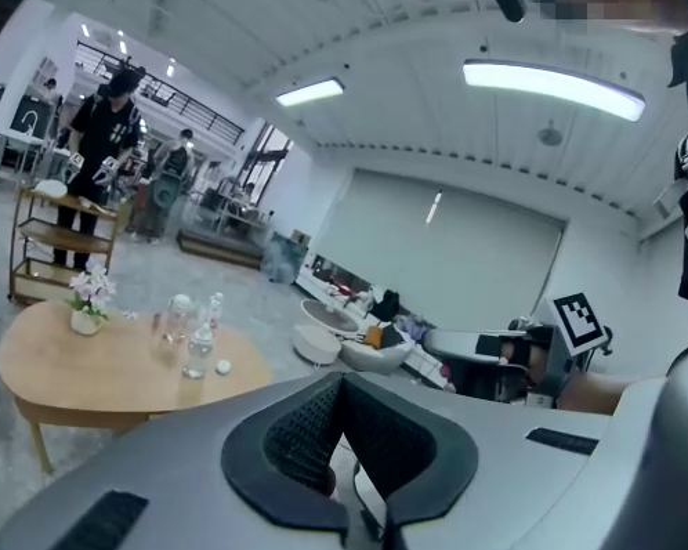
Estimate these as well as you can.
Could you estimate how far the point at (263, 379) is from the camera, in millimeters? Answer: 759
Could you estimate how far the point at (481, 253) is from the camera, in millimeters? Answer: 2433
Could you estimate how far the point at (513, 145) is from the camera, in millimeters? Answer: 1680
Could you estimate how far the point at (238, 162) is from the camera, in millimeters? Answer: 6837
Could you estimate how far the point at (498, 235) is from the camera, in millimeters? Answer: 2332
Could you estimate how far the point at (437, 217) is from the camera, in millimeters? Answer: 2799
